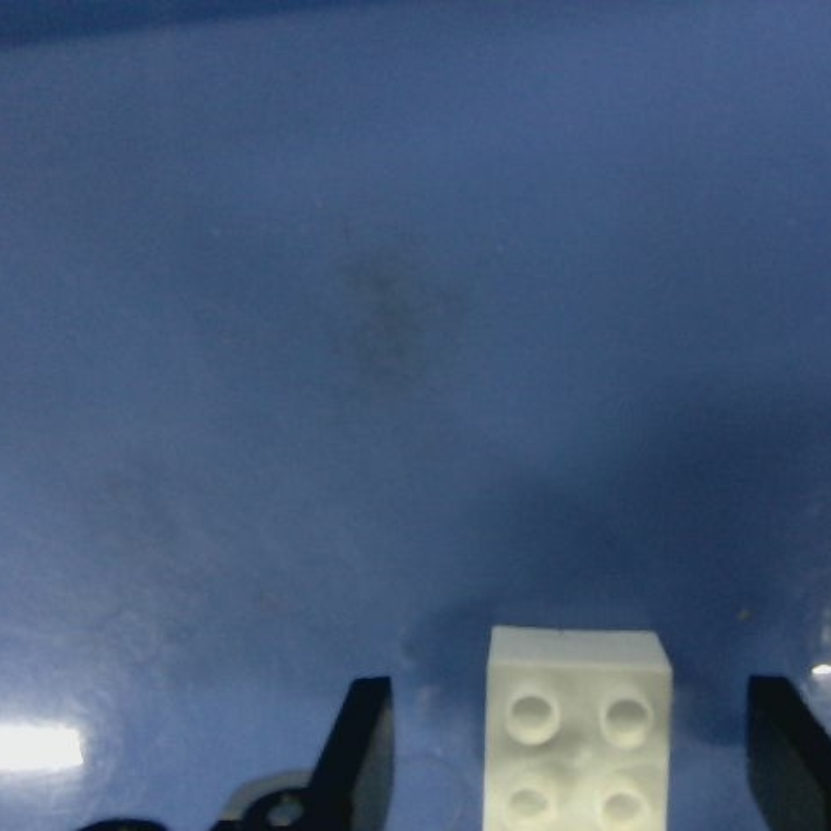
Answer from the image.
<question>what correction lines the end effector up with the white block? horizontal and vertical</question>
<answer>0 centimeters left, 1 centimeter up</answer>
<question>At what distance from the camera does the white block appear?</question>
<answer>14 centimeters</answer>
